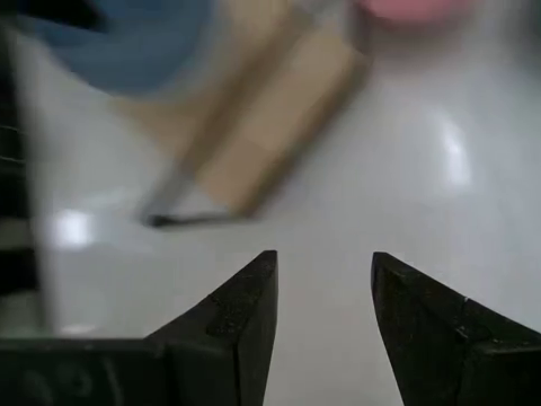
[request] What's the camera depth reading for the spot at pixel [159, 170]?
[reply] Approx. 17.6 inches
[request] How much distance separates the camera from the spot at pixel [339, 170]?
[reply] Approx. 15.1 inches
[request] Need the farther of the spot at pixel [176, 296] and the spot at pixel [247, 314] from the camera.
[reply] The spot at pixel [176, 296]
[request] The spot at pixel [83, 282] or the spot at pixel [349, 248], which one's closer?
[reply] The spot at pixel [349, 248]
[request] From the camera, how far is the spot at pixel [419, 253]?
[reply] Approx. 14.3 inches
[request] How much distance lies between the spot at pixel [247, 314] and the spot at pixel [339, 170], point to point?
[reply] Approx. 13.1 inches
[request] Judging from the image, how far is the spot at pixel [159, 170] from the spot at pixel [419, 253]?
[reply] Approx. 12.3 inches
